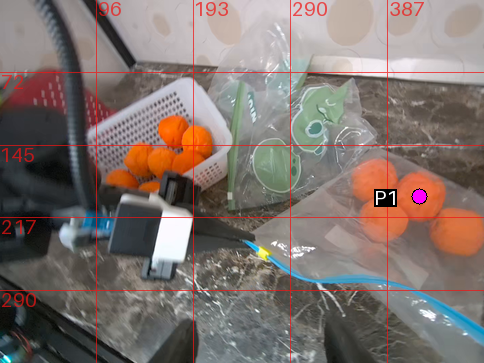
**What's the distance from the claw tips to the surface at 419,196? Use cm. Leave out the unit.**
36.1

